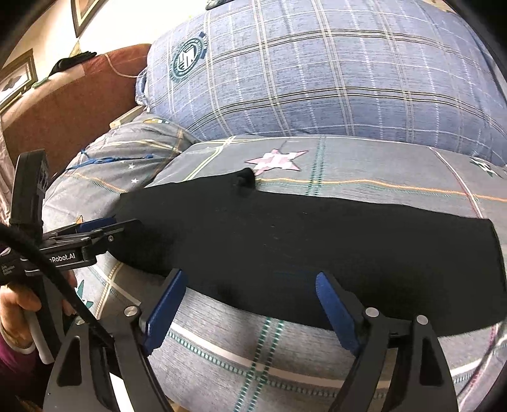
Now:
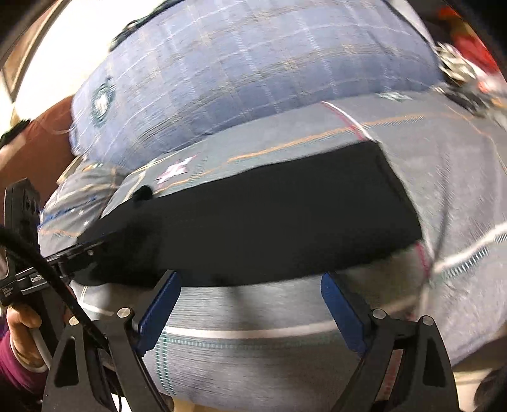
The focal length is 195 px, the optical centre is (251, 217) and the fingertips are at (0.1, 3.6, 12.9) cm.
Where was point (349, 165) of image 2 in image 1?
[474, 238]
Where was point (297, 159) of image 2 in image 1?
[430, 211]
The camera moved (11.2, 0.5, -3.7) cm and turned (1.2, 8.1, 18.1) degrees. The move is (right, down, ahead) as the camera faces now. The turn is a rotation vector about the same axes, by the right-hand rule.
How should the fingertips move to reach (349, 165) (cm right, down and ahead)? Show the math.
Match in image 1: (474, 238)
Lens distortion: too large to triangulate
Depth ≈ 16.2 cm
Right of the camera ≈ 9.2 cm
Down from the camera ≈ -4.9 cm
From the fingertips = (right, down, depth) - fingertips = (9.2, -4.9, 16.2) - (0.1, 3.6, 12.9) = (9.1, -8.5, 3.3) cm
Would the fingertips close on that exact spot? no
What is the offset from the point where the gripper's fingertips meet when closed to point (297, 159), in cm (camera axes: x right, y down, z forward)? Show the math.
Match in image 1: (430, 211)
Lens distortion: too large to triangulate
Depth ≈ 20.1 cm
Right of the camera ≈ 4.9 cm
Down from the camera ≈ -6.3 cm
From the fingertips = (right, down, depth) - fingertips = (4.9, -6.3, 20.1) - (0.1, 3.6, 12.9) = (4.8, -9.9, 7.2) cm
Would the fingertips close on that exact spot? no
